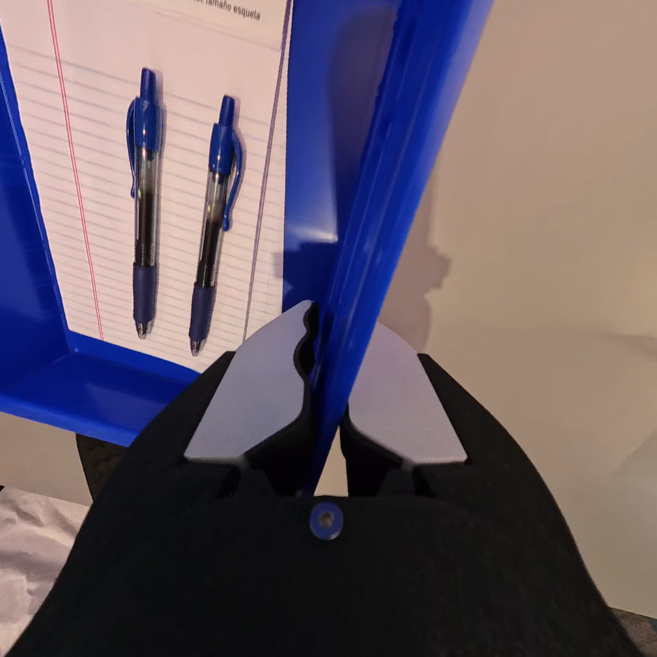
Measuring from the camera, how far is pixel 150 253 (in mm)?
161

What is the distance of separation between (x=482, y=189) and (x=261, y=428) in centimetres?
14.5

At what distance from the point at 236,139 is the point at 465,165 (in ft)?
0.36

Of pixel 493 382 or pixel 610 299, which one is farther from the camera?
pixel 493 382

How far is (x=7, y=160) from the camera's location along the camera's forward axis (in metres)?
0.15

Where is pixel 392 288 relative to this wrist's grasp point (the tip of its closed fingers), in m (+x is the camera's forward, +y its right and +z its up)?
(0.019, 0.038, 0.013)

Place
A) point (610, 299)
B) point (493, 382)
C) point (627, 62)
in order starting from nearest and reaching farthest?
point (627, 62) < point (610, 299) < point (493, 382)

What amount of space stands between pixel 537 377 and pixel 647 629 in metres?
2.77

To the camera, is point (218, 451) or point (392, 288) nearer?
point (218, 451)

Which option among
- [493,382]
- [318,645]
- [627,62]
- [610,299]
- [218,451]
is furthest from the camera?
[493,382]

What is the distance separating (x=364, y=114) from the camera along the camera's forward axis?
12.3 cm

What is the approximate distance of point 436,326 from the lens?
0.553 ft

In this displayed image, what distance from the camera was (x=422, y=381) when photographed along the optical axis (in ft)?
0.27

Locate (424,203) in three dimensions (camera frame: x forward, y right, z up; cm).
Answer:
(13.9, 4.9, 6.3)

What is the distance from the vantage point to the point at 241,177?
0.14 m

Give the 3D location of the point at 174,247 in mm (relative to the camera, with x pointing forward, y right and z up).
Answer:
(165, -93, 48)

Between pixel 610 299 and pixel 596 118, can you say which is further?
pixel 610 299

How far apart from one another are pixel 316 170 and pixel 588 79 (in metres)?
0.12

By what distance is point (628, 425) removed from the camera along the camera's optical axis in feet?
0.59

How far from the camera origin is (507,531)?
0.168ft

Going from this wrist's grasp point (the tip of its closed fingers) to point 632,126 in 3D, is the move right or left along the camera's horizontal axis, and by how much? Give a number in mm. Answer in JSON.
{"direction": "right", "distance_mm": 129}

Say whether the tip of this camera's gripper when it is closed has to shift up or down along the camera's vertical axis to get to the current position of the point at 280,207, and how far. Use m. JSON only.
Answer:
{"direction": "up", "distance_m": 0.054}

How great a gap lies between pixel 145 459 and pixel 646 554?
1.489ft

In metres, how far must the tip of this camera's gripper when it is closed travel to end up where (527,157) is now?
0.12

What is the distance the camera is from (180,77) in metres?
0.13

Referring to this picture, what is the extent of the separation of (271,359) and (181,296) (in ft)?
0.40

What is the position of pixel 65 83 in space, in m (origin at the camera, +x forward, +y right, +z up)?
(0.135, -0.129, 0.120)
